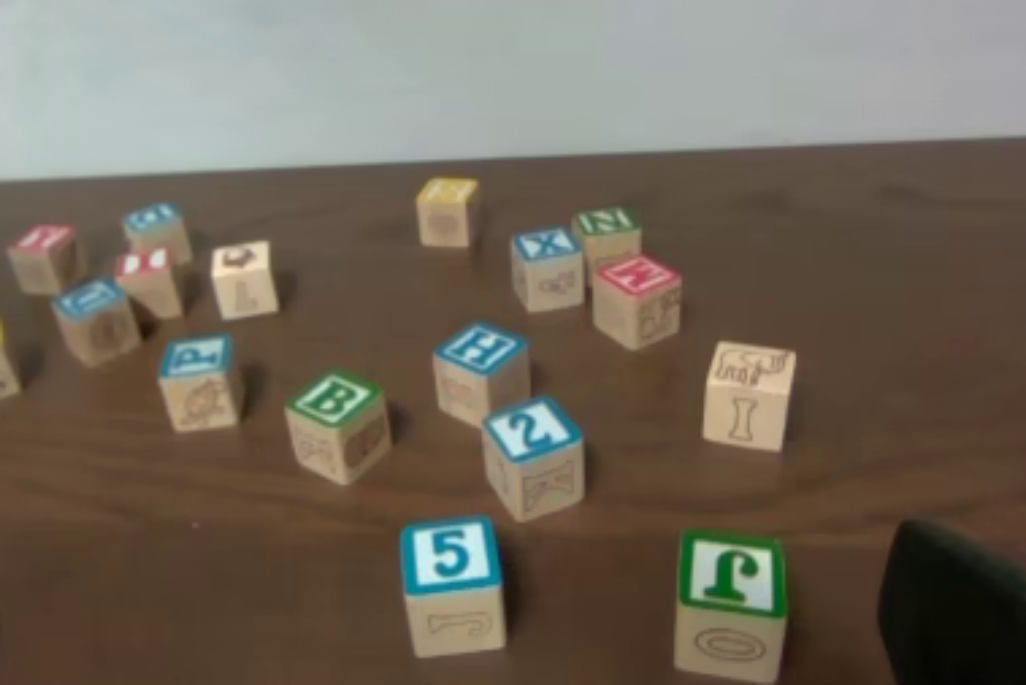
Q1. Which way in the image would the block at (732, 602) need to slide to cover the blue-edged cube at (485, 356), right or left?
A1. Left

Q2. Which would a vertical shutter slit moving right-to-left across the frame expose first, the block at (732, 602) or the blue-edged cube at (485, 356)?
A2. The block

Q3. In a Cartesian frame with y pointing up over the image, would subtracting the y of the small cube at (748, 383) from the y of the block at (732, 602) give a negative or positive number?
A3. Negative

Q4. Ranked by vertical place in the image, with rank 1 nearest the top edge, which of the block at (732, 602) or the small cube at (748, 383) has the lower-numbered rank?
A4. The small cube

